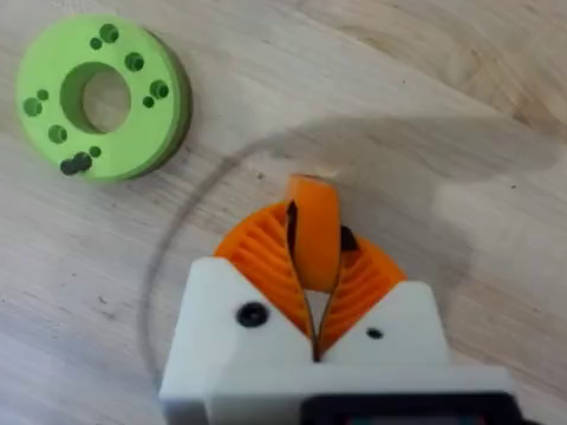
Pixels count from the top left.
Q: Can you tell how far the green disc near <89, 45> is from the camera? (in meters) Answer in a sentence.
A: From the look of it, the green disc near <89, 45> is 0.224 m from the camera.
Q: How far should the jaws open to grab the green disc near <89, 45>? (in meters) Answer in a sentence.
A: The physical width of the green disc near <89, 45> comes out to 0.089 m.
